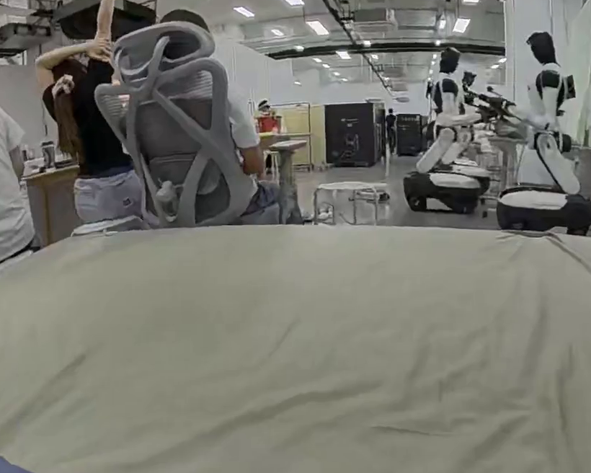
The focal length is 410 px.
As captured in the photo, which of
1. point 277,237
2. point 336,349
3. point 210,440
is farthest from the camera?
point 277,237

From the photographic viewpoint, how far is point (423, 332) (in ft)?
1.60

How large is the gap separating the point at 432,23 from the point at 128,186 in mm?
7127

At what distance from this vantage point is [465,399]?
348mm

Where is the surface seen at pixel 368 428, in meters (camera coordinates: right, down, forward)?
(0.063, 0.166, 0.326)

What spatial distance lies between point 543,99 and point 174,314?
109.13 inches

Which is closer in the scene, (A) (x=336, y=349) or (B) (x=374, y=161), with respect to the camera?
(A) (x=336, y=349)

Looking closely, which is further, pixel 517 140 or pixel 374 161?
pixel 374 161

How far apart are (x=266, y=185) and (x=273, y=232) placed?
1.687ft

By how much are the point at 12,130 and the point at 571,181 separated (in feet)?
10.65

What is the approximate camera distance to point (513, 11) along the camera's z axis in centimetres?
469.8

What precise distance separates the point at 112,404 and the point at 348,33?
26.529ft

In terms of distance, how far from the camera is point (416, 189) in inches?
142.81

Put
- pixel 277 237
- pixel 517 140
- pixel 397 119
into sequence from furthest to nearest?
pixel 397 119 > pixel 517 140 > pixel 277 237

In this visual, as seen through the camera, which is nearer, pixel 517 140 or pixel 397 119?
pixel 517 140

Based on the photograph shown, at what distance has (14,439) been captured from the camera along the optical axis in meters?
0.33

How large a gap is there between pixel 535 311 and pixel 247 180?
1091mm

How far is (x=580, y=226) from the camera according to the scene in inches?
94.50

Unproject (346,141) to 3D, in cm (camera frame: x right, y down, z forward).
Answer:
(85.8, -168.3, 713.0)

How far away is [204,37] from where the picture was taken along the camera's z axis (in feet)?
3.90

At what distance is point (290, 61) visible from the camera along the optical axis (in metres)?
7.56

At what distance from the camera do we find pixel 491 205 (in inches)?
140.86

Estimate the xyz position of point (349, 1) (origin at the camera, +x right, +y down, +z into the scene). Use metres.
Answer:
(0.889, -4.565, 7.182)
